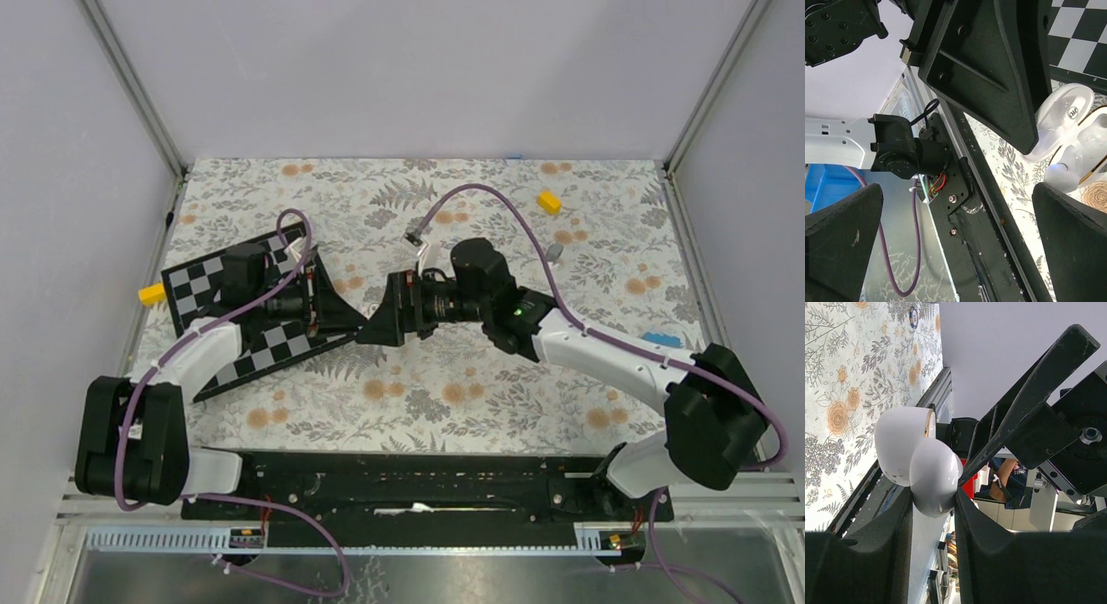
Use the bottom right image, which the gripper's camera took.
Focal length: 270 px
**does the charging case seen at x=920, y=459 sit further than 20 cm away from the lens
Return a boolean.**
False

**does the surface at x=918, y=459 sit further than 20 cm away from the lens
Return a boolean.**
False

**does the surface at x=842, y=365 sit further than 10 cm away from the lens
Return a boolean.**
True

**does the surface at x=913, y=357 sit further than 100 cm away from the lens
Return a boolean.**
False

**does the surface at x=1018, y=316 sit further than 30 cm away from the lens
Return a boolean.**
True

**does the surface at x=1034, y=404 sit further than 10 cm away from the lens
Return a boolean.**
True

